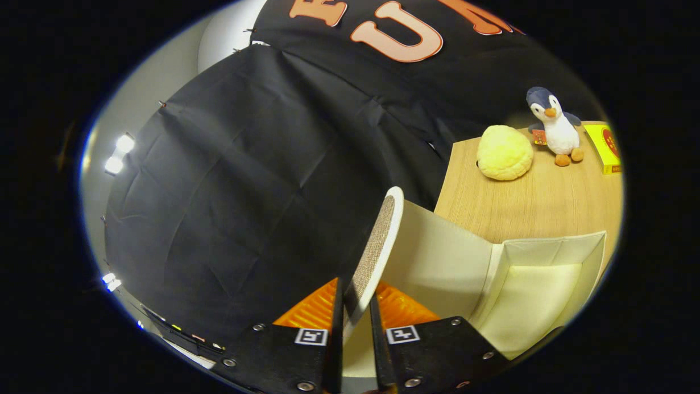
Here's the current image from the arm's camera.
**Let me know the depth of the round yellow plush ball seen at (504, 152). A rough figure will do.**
0.32 meters or so.

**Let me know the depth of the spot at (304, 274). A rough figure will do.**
0.71 meters or so.

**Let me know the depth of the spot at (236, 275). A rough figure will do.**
0.59 meters or so.

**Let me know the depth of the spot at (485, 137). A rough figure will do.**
0.40 meters or so.

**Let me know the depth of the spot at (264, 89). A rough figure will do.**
0.69 meters or so.

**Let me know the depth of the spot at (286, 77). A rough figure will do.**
0.70 meters or so.

